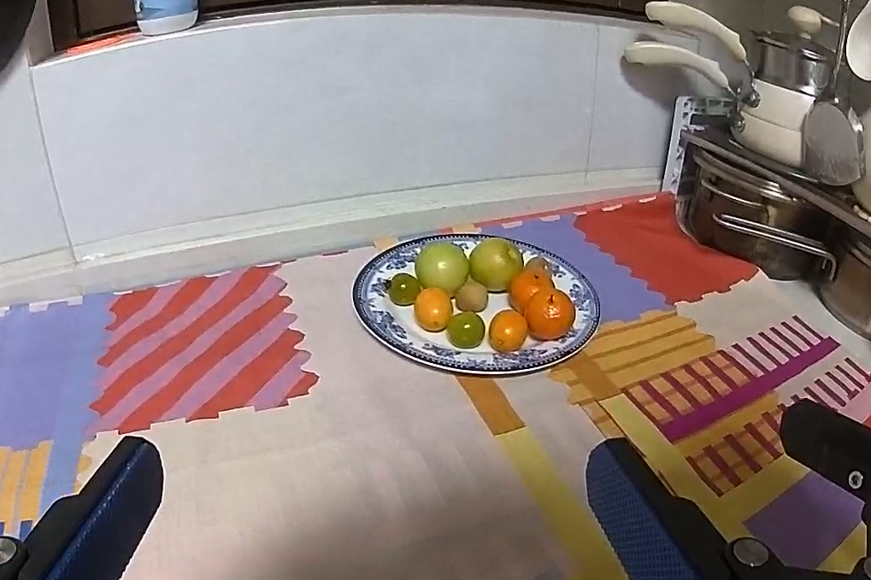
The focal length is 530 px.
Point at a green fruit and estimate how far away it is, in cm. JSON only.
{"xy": [439, 266], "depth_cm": 45.4}
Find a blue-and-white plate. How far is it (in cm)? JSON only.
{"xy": [387, 320], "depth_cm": 43.5}
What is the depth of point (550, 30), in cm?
49.2
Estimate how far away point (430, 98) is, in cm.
50.2
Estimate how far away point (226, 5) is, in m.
0.457
